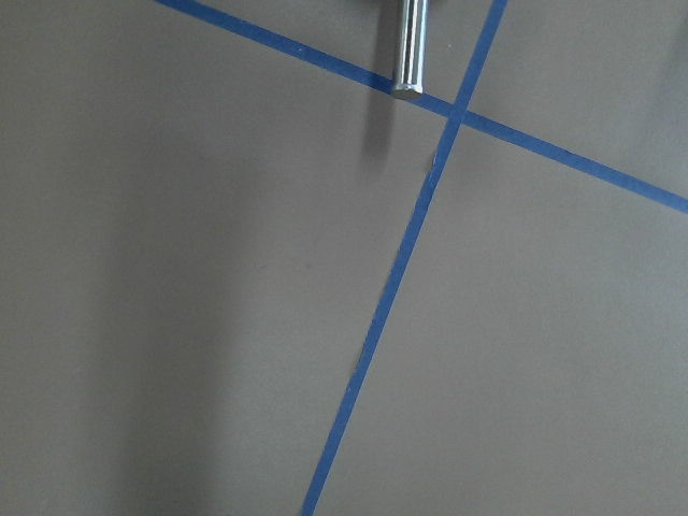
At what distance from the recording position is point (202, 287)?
34.9 centimetres

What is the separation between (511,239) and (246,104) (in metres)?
0.212

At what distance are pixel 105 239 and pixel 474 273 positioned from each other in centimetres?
26.1

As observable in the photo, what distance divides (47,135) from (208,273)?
13.8 cm

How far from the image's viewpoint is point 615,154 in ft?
1.208

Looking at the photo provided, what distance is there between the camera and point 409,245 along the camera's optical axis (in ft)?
1.182

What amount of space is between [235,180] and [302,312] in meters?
0.104

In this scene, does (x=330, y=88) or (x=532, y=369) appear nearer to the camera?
(x=330, y=88)

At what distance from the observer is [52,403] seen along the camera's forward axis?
346 millimetres

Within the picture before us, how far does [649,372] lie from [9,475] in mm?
481

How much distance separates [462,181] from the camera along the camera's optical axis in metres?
0.359

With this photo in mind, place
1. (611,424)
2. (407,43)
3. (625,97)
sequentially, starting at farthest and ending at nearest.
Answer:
(611,424)
(625,97)
(407,43)

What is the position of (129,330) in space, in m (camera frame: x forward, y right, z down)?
(0.347, -0.151, 0.052)

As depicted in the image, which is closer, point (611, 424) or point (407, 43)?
point (407, 43)

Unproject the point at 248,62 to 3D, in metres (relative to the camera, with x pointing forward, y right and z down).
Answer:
(0.338, -0.065, -0.131)

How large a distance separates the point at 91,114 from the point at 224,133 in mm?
87

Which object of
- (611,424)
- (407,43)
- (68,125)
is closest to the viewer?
(407,43)

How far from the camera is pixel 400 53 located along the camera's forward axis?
29.4cm

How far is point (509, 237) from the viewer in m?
0.367

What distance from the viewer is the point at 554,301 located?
0.375 metres

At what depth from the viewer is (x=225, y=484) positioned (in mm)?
364

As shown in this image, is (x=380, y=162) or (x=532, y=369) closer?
(x=380, y=162)

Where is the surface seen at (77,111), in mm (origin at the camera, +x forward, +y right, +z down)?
(330, -178, -97)
